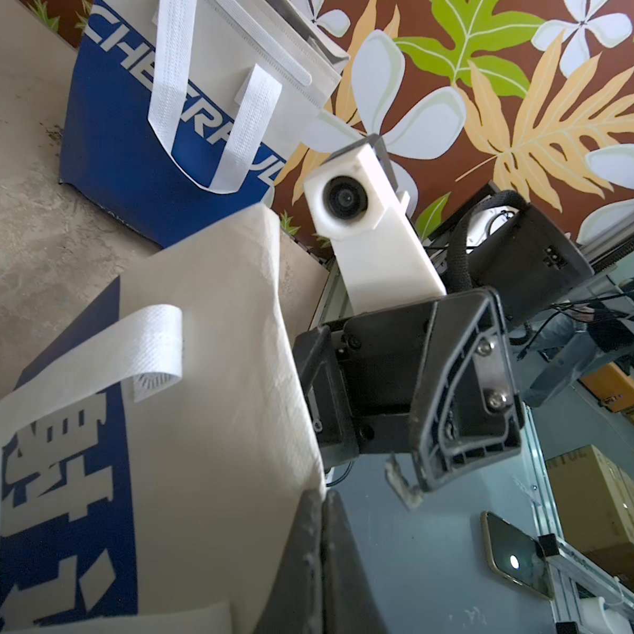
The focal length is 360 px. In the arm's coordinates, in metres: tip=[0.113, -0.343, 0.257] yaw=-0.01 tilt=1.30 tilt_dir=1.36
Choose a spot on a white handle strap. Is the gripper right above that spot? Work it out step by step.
White handle strap: at (174, 40)
Spot straight below the gripper: (109, 612)
Gap right in the image ≈ -0.118 m (as if seen from straight overhead; perspective puts the point's pixel right of the landing spot)
Gap up in the image ≈ 0.307 m
Image right, in the arm's axes = (cos(yaw), sin(yaw)) = (cos(-0.01), sin(-0.01)) = (1.000, -0.010)
Image up, in the arm's axes = (-sin(yaw), cos(yaw)) = (0.010, 1.000)
Move = gap right × image right + gap up × image up = -0.118 × (1.000, -0.010) + 0.307 × (0.010, 1.000) = (-0.115, 0.308) m
Goal = tip + move = (0.113, -0.343) + (-0.115, 0.308) = (-0.002, -0.035) m
Length of the move = √((-0.115)² + 0.308²) = 0.329 m
Lined up (within 0.02 m)? 0.329 ≥ 0.02, so no
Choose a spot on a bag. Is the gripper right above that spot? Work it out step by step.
Bag: at (244, 82)
Spot straight below the gripper: (109, 612)
Gap right in the image ≈ -0.061 m (as if seen from straight overhead; perspective puts the point's pixel right of the landing spot)
Gap up in the image ≈ 0.311 m
Image right, in the arm's axes = (cos(yaw), sin(yaw)) = (cos(-0.01), sin(-0.01)) = (1.000, -0.010)
Image up, in the arm's axes = (-sin(yaw), cos(yaw)) = (0.010, 1.000)
Move = gap right × image right + gap up × image up = -0.061 × (1.000, -0.010) + 0.311 × (0.010, 1.000) = (-0.058, 0.312) m
Goal = tip + move = (0.113, -0.343) + (-0.058, 0.312) = (0.055, -0.031) m
Length of the move = √((-0.058)² + 0.312²) = 0.317 m
Lined up (within 0.02 m)? 0.317 ≥ 0.02, so no
